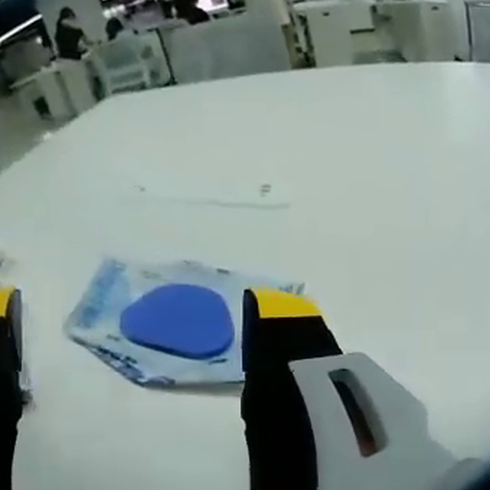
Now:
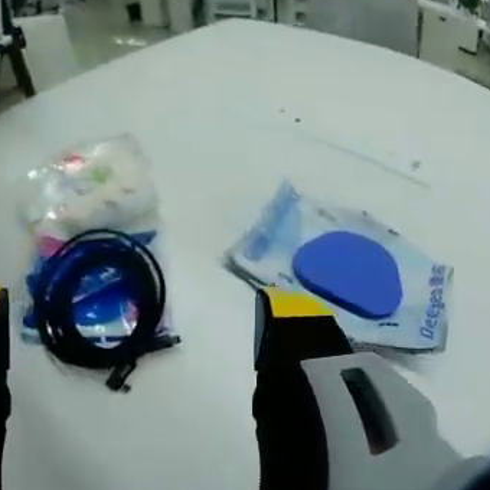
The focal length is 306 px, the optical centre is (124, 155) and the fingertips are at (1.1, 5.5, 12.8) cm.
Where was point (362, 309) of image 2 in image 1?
[188, 352]
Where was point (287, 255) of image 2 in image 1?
[115, 318]
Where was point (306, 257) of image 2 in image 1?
[130, 317]
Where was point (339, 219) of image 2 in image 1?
[164, 275]
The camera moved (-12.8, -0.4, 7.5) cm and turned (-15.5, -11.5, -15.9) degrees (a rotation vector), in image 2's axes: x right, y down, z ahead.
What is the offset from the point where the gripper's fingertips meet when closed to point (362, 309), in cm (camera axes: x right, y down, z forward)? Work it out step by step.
Match in image 1: (188, 352)
Lens distortion: too large to triangulate
Estimated depth ≈ 16.0 cm
Right of the camera ≈ 18.6 cm
Down from the camera ≈ 12.0 cm
From the fingertips = (right, down, depth) − fingertips = (18.6, 12.0, 16.0) − (1.1, 5.5, 12.8) = (17.5, 6.5, 3.2) cm
Between the fingers? no
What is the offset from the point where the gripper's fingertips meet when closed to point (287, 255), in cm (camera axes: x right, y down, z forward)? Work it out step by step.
Match in image 1: (115, 318)
Lens distortion: too large to triangulate
Estimated depth ≈ 22.9 cm
Right of the camera ≈ 14.3 cm
Down from the camera ≈ 8.8 cm
From the fingertips = (right, down, depth) − fingertips = (14.3, 8.8, 22.9) − (1.1, 5.5, 12.8) = (13.2, 3.3, 10.1) cm
Between the fingers? no
